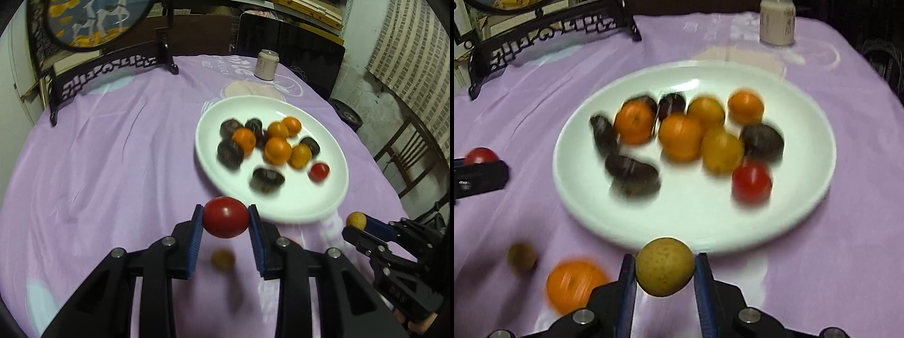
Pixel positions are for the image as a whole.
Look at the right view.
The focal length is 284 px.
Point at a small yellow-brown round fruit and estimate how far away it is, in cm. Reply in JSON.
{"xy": [666, 267], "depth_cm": 10.9}
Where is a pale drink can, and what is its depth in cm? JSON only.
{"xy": [777, 19], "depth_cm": 39.3}
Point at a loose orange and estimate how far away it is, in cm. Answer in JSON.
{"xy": [575, 285], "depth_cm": 16.1}
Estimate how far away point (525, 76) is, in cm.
48.6
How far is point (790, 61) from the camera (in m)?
0.38
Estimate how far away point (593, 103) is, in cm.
29.9
